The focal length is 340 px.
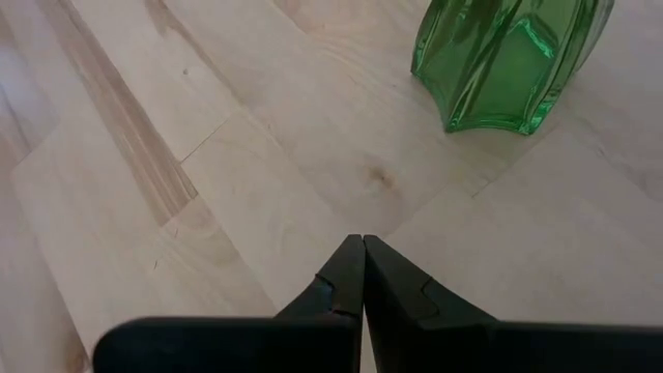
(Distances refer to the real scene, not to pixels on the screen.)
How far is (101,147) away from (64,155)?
0.087 ft

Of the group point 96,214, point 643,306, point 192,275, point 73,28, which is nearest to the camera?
point 643,306

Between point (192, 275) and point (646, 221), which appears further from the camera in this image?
point (192, 275)

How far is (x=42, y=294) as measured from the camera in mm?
183

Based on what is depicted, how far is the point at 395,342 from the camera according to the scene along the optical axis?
6.9cm

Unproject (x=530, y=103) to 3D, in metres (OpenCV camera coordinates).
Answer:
(0.076, -0.033, 0.127)

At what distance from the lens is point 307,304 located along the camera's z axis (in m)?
0.062

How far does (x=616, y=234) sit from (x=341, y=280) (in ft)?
0.391

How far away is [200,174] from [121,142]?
5.8cm

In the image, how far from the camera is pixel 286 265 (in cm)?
15.4

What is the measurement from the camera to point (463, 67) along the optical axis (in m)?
0.129

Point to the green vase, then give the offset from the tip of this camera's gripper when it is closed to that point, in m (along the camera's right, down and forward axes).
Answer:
[508, 56], offset (0.051, -0.065, 0.007)

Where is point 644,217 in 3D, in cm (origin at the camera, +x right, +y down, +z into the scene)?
(11.7, 1.1, 12.4)

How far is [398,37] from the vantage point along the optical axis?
16.2cm

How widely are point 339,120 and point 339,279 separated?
0.103 metres

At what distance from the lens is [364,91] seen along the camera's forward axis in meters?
0.161

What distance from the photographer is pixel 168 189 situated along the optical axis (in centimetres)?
17.6
